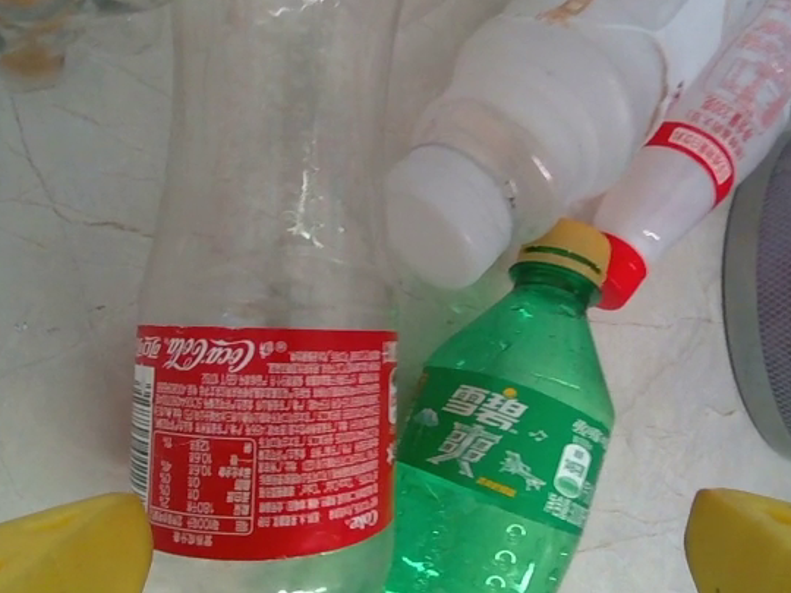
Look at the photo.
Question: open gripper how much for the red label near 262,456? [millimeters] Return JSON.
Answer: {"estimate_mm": 56}

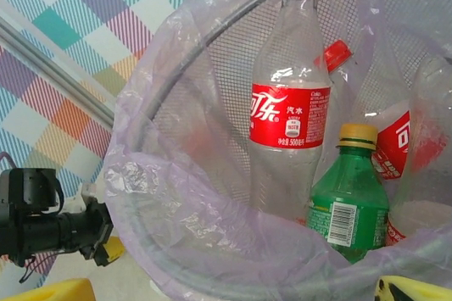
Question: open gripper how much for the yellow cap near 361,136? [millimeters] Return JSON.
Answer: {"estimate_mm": 18}

